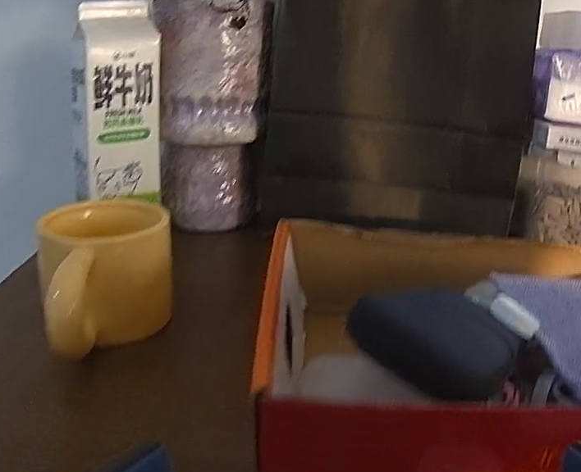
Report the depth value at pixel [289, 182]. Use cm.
61.7cm
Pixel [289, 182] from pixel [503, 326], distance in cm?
34.0cm
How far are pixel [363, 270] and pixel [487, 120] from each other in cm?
23.5cm
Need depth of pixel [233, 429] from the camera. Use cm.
32.2cm
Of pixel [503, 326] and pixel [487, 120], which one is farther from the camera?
pixel [487, 120]
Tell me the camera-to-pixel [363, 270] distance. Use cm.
44.8cm
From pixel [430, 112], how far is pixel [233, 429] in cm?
38.5cm
